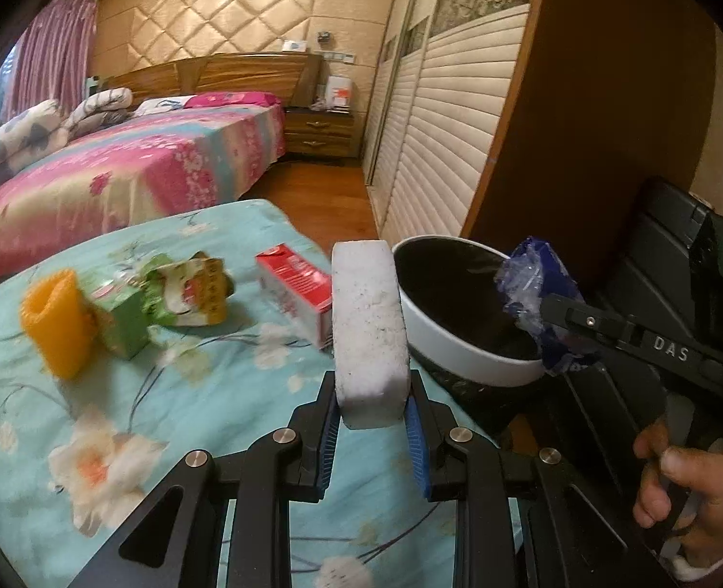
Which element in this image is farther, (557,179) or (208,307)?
(557,179)

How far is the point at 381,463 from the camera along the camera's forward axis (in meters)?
0.165

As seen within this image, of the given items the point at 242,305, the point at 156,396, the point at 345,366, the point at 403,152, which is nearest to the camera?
the point at 345,366

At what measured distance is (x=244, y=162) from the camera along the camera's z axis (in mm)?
1171

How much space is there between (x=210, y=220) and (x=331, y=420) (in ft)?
1.177

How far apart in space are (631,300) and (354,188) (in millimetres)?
1711

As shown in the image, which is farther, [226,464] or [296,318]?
[296,318]

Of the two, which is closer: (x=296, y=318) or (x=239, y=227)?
(x=296, y=318)

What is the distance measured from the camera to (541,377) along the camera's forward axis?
0.219 metres

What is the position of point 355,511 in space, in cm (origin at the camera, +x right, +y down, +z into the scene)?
(-0.5, 12.3, 13.9)

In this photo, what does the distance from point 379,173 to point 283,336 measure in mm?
1606

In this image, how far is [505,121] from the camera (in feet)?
1.196

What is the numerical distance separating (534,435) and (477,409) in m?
0.641

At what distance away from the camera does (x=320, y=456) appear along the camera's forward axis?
0.071 meters

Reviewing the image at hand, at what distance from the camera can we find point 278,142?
1820 mm

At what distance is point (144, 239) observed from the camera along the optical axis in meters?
0.306

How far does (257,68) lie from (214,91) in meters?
0.375

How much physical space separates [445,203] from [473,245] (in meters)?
0.385

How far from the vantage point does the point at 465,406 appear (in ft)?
0.692

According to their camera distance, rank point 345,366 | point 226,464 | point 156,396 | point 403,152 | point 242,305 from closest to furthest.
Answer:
point 226,464, point 345,366, point 156,396, point 242,305, point 403,152

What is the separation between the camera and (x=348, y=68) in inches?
76.86

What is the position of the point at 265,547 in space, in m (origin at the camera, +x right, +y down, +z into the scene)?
(-0.019, 0.047, 0.039)

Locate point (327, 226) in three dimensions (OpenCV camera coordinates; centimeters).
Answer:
(-16.2, -32.1, 141.6)
